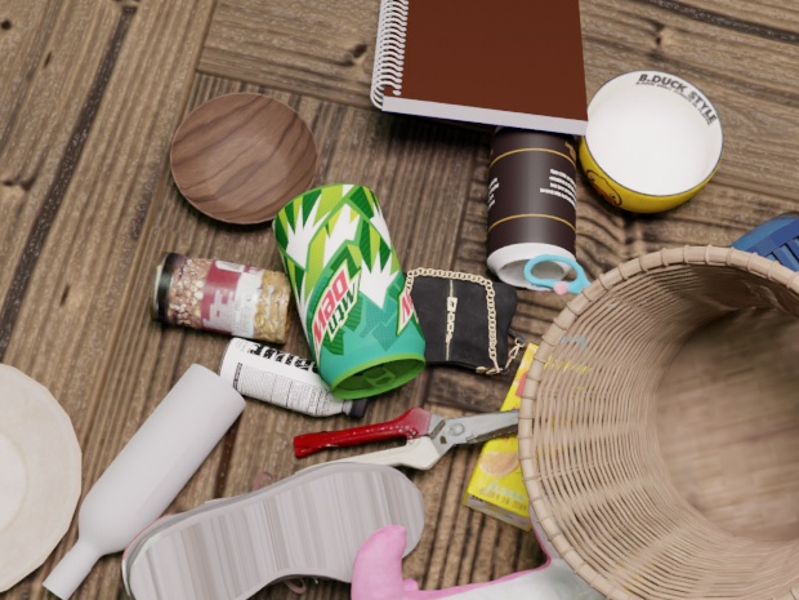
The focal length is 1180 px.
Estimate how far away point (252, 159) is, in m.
0.956
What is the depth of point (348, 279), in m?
0.844
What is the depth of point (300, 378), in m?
0.897
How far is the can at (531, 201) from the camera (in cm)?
96.2
